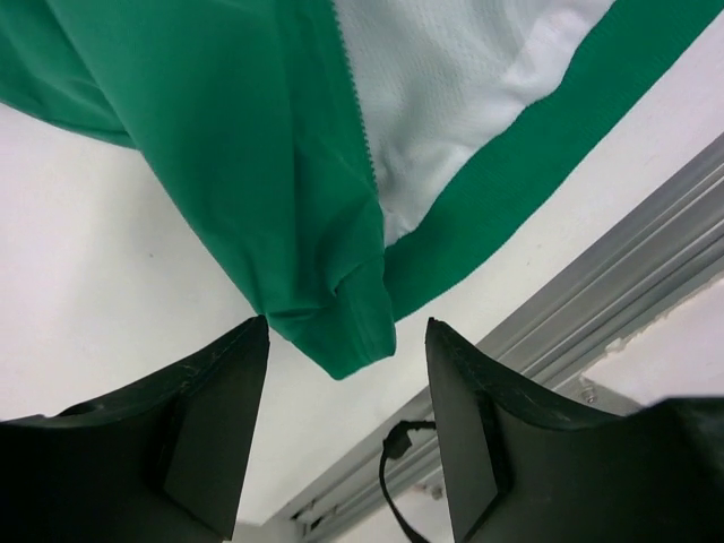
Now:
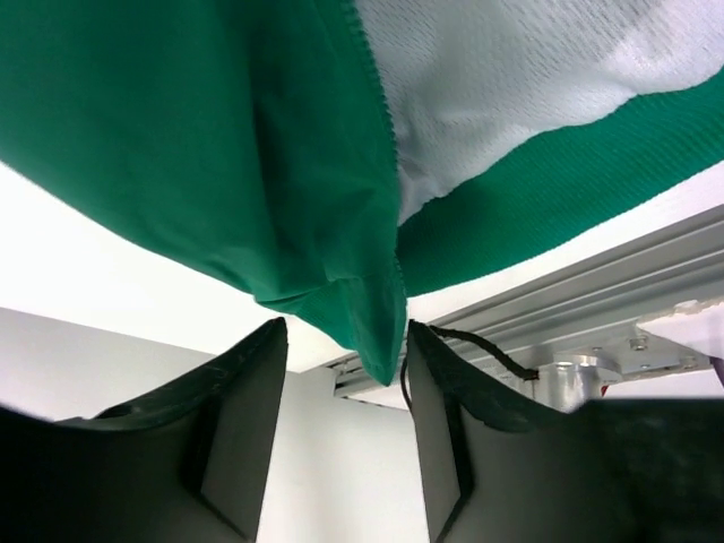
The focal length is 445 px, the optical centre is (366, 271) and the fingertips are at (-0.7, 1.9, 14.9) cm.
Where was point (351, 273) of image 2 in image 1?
[355, 262]
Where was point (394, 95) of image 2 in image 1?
[375, 142]
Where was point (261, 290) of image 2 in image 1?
[275, 293]
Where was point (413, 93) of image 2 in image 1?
[388, 138]
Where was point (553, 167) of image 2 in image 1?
[487, 177]
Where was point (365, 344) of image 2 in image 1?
[370, 323]
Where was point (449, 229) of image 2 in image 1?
[421, 252]
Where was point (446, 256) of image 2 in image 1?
[421, 273]
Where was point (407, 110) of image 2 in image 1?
[385, 154]
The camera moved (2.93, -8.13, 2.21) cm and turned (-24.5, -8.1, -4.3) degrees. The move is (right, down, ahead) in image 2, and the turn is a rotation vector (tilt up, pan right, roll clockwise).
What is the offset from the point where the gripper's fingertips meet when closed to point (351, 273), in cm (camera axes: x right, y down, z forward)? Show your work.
Match in image 1: (355, 262)
Lens distortion: small
Without the rotation = (355, 262) rotated by (24.5, 8.1, 4.3) degrees = (430, 58)
Disparity in y = 58 − 273 = -215 px
Pixels from centre = 58 − 271 = -213 px
Depth = (focal length × move down − pixels from centre × move ahead) / disparity = (445 × (-8.13) − (-213) × 2.21) / (-215) = (-3617.85 − (-470.73)) / (-215) = -3147.12 / (-215) = 14.6 cm
Right of the camera = (x − centre x) × depth / focal length = (351 − 366) × 14.6 / 445 = -0.5 cm
Down from the camera = (y − centre y) × depth / focal length = (273 − 271) × 14.6 / 445 = 0.1 cm
From the fingertips = (right, down, depth) − fingertips = (-0.5, 0.1, 14.6) − (-0.7, 1.9, 14.9) = (0.2, -1.8, -0.3) cm
Between the fingers? maybe
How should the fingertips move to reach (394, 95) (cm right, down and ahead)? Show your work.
Match in image 1: (375, 142)
Lens distortion: small
Without the rotation = (375, 142) rotated by (24.5, 8.1, 4.3) degrees = (472, -112)
Disparity in y = -112 − 95 = -207 px
Pixels from centre = -112 − 271 = -383 px
Depth = (focal length × move down − pixels from centre × move ahead) / disparity = (445 × (-8.13) − (-383) × 2.21) / (-207) = (-3617.85 − (-846.43)) / (-207) = -2771.42 / (-207) = 13.4 cm
Right of the camera = (x − centre x) × depth / focal length = (394 − 366) × 13.4 / 445 = 0.8 cm
Down from the camera = (y − centre y) × depth / focal length = (95 − 271) × 13.4 / 445 = -5.3 cm
From the fingertips = (right, down, depth) − fingertips = (0.8, -5.3, 13.4) − (-0.7, 1.9, 14.9) = (1.5, -7.2, -1.5) cm
Between the fingers? no
